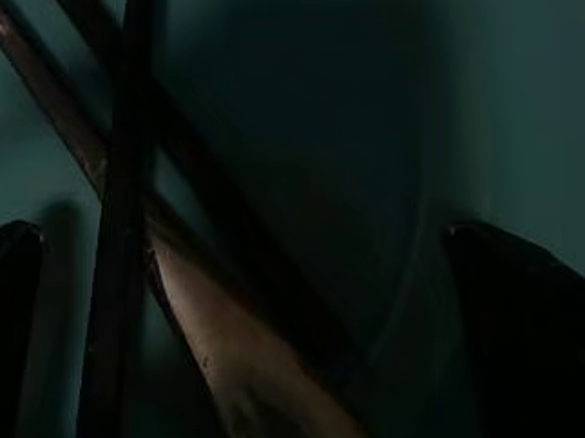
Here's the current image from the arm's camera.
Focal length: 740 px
By my estimate, the spot at pixel <15, 66> is 12.5 cm from the camera.
Seen from the camera, the spot at pixel <120, 196> lies at a depth of 11.0 cm.
In camera coordinates, the spot at pixel <337, 147> has a depth of 12.6 cm.
The range from the camera to the spot at pixel <355, 107> is 12.7 cm.
The spot at pixel <120, 196> lies at a distance from the spot at pixel <355, 107> of about 4.3 cm.
